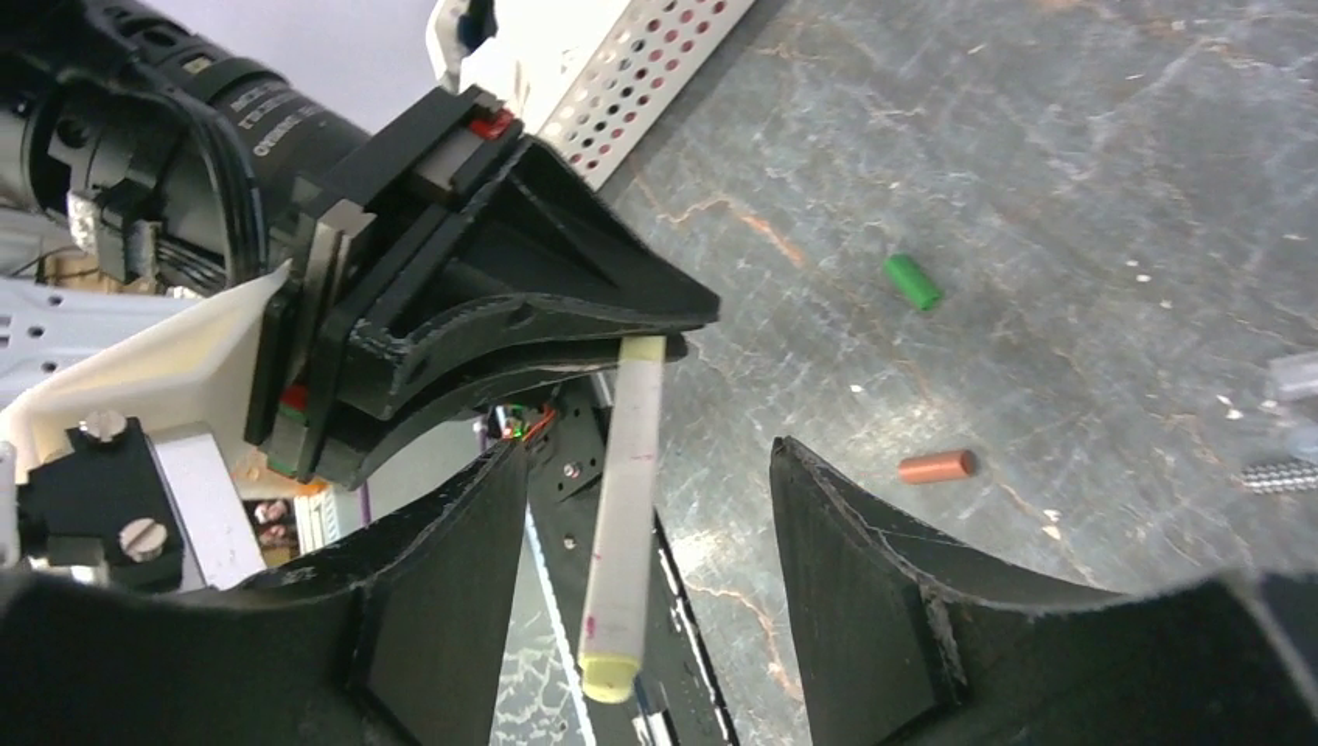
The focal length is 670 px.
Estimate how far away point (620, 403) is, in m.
0.186
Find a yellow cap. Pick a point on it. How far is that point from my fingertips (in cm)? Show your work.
Where the fingertips would meet: at (648, 451), depth ≈ 15.0 cm
Yellow cap: at (611, 672), depth ≈ 13.6 cm
Forward = object depth - fingertip depth = 13.6 - 15.0 = -1.4 cm
Right of the fingertips ≈ -0.7 cm
Down from the fingertips ≈ 4.3 cm
Total distance = sqrt(forward^2 + right^2 + down^2) = sqrt((-1.4)^2 + (-0.7)^2 + 4.3^2) = 4.6 cm
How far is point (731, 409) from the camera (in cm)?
40.7
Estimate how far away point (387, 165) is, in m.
0.145
